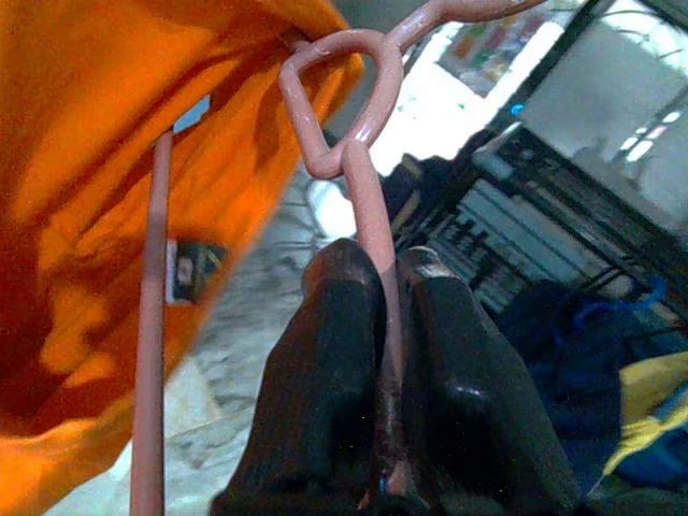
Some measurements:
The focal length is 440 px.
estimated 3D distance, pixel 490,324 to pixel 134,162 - 16 centimeters
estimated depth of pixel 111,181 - 17 centimeters
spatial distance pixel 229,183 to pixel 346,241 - 12 centimeters
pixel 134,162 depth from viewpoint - 18 centimeters
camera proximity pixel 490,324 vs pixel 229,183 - pixel 490,324
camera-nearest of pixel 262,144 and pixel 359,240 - pixel 359,240
